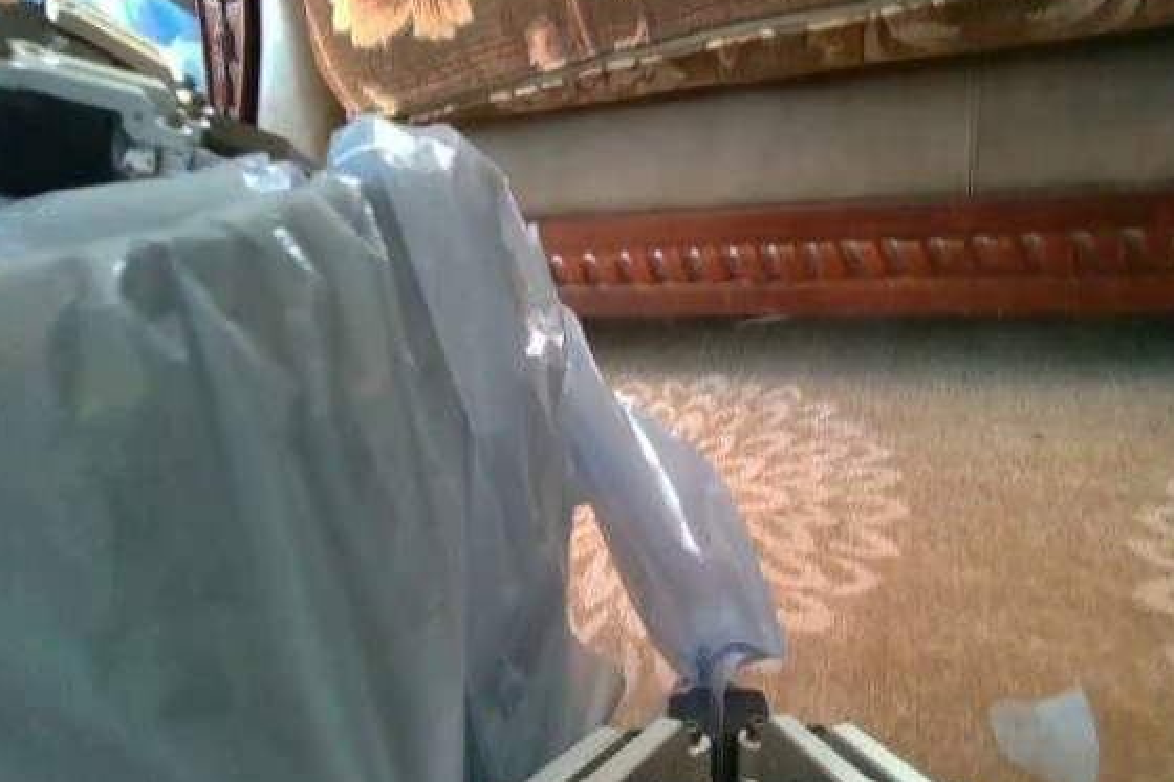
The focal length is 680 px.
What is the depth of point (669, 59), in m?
0.585
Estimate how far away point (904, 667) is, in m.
0.424
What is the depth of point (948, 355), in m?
0.757
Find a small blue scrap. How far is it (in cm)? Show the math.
Position in the image: (1047, 734)
Endpoints: (1006, 757), (1099, 743)
Size in pixels = √((1099 − 1006)² + (757 − 743)²) = 94 px
Real size ≈ 5.0 cm
Depth = focal length × real size / size in pixels = 680 × 5.0 / 94 = 36.2 cm
